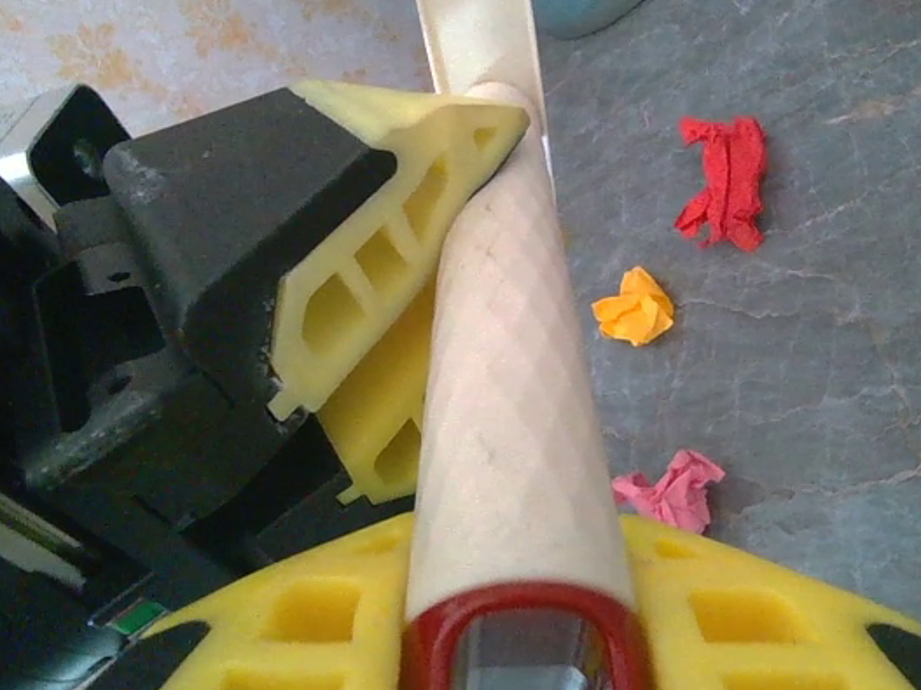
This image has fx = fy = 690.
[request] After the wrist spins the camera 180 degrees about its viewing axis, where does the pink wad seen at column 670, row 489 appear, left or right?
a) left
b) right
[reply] a
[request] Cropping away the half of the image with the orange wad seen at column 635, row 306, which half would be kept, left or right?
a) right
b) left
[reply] b
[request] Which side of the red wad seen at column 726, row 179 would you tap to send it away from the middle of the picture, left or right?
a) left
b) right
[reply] a
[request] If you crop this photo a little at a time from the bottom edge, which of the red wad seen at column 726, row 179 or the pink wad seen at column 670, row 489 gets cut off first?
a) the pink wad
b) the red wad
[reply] a
